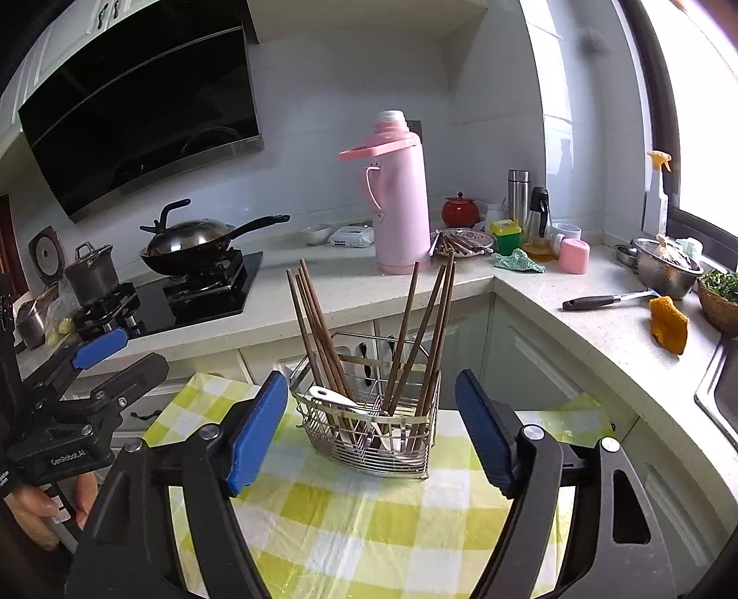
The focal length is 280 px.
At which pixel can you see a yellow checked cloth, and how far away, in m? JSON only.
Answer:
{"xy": [369, 521], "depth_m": 0.269}

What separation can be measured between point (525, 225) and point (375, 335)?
483 mm

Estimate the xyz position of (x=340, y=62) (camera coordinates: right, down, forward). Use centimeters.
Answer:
(-11.5, -89.8, 77.0)

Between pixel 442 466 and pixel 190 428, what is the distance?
0.43 meters

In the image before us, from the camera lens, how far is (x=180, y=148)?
2.211 ft

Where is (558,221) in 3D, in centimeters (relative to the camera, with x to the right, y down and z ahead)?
(55.1, -24.2, 68.1)

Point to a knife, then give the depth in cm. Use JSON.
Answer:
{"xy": [604, 302], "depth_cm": 40.9}

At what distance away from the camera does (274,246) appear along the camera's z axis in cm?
101.3

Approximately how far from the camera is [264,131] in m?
0.84

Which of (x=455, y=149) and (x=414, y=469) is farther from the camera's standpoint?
(x=455, y=149)

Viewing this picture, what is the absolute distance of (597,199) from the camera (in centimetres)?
68.5

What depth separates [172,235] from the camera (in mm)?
610

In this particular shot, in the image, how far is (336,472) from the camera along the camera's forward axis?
33.7cm

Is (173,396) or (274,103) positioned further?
(274,103)

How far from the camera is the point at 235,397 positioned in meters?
0.48

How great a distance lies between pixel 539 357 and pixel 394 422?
43.2 cm

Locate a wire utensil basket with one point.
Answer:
[369,433]

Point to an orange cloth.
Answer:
[669,325]

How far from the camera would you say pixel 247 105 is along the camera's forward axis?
0.65m

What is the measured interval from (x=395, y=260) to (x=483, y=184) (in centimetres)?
53.9
